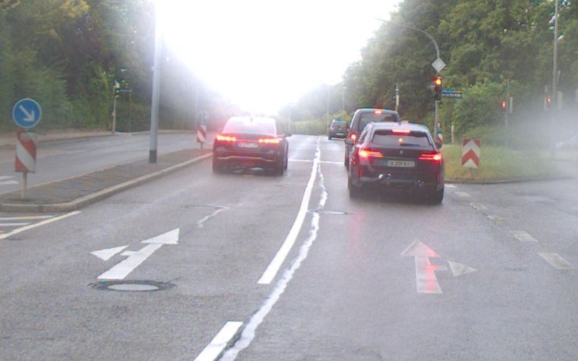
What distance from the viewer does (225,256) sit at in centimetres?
1339

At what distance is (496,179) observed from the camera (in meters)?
30.5

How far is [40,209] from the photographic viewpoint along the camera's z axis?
1802 centimetres

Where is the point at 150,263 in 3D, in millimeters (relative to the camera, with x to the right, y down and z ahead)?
(-1442, 833, 12430)

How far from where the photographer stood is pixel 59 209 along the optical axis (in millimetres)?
18035

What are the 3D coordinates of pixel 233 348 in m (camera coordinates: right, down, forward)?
(-0.38, 1.10, 8.10)

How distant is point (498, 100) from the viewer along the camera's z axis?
72711 millimetres

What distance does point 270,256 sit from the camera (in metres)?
13.3

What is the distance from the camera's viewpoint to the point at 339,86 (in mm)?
22188

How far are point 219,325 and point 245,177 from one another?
20.2m

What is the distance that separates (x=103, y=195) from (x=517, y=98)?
180 feet

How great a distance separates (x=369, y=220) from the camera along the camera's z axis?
723 inches

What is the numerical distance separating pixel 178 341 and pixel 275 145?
2145 cm

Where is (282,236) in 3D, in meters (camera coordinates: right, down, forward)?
(-0.08, 0.72, 15.56)

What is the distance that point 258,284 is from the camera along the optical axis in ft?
36.6
